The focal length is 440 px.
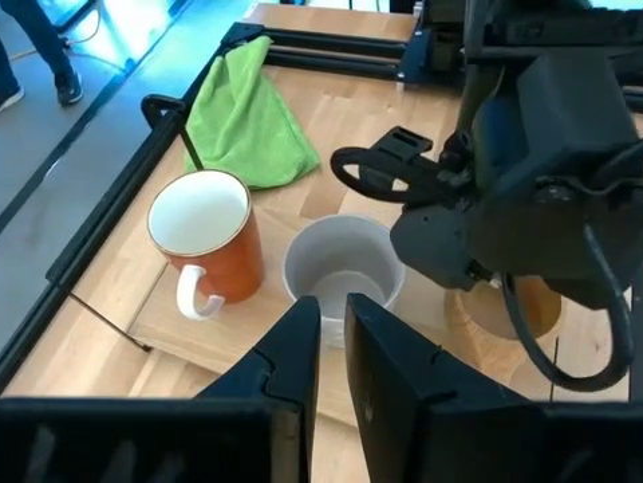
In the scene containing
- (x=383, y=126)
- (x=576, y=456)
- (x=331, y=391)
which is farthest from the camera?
(x=383, y=126)

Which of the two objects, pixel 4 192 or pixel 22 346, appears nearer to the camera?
pixel 22 346

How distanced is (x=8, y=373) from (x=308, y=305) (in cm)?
52.1

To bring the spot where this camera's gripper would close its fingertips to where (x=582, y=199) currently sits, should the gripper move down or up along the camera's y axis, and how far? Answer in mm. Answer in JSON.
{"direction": "up", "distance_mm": 36}

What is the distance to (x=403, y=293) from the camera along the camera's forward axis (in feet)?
1.475

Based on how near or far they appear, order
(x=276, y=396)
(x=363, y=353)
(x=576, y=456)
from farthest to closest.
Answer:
1. (x=363, y=353)
2. (x=276, y=396)
3. (x=576, y=456)

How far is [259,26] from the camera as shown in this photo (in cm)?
76.5

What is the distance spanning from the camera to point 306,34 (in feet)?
2.465

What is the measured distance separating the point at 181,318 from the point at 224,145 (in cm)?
26.4

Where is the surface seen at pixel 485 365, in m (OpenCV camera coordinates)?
(0.127, 0.097, 0.346)

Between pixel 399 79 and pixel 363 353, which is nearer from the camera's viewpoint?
pixel 363 353

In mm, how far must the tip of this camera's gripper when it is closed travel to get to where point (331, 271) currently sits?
340

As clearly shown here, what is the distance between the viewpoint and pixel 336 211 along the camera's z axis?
55.8 cm

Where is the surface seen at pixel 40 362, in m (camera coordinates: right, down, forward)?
(-0.325, 0.141, 0.473)

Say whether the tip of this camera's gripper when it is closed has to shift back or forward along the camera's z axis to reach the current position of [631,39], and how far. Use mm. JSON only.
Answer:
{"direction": "forward", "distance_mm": 75}

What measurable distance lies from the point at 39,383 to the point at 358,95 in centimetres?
57.6

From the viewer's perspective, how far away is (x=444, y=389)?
64 mm

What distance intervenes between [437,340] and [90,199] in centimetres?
177.8

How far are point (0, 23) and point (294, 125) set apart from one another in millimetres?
3156

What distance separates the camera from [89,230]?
55.2 cm

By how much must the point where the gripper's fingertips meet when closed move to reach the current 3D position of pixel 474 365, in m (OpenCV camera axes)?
(0.122, 0.080, 0.251)

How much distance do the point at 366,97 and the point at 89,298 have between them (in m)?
0.485

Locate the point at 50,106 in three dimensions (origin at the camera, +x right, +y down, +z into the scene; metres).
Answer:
(-1.419, -0.706, 2.151)

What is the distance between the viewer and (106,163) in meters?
1.904

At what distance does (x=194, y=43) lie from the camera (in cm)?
236.9

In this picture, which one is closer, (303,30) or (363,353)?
(363,353)

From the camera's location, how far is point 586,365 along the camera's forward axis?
1.423 feet
